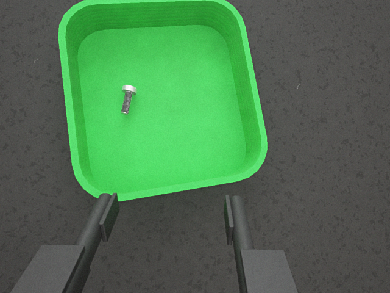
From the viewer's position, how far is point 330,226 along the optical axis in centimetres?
22.7

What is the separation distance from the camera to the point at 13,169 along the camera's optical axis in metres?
0.192

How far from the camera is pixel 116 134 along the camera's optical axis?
0.205 meters

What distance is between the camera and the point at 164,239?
0.202 meters

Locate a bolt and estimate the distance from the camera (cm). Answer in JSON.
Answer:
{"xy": [127, 97], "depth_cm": 20.2}

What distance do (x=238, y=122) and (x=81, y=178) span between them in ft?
0.420

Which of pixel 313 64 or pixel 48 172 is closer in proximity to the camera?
pixel 48 172

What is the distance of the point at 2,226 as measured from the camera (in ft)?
0.608

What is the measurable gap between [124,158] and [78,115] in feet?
0.149

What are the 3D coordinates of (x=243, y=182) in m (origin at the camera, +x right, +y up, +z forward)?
(0.041, -0.030, 0.220)

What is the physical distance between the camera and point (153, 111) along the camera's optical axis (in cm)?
21.2

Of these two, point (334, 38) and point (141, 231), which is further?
point (334, 38)

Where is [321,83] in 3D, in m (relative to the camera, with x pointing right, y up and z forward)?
(0.117, 0.058, 0.245)

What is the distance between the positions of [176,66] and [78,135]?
0.097m

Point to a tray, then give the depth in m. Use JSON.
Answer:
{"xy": [172, 102], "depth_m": 0.216}

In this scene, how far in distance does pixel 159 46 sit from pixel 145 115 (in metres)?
0.061

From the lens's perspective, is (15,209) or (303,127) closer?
(15,209)

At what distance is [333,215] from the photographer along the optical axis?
229 mm

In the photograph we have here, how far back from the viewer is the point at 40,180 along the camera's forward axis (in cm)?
19.4
